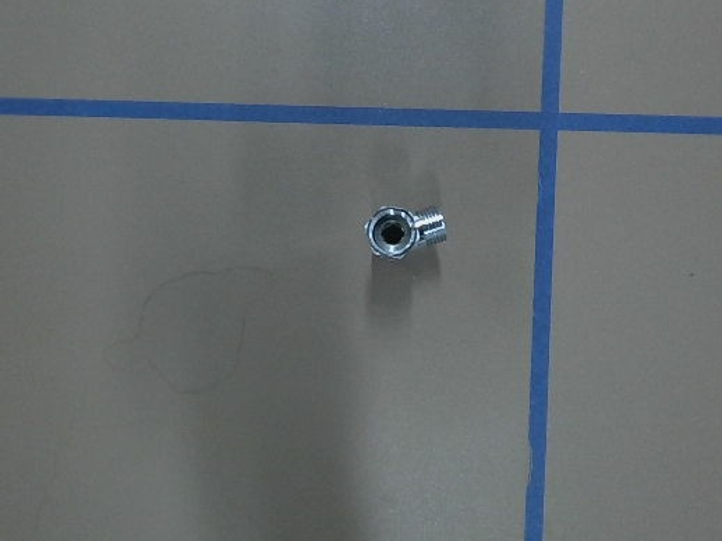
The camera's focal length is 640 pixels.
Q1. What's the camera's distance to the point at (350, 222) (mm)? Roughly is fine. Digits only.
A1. 368

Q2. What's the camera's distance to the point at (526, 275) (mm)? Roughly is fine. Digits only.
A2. 365

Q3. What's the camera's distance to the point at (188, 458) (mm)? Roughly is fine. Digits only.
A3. 373

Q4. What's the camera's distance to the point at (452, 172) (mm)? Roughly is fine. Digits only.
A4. 366

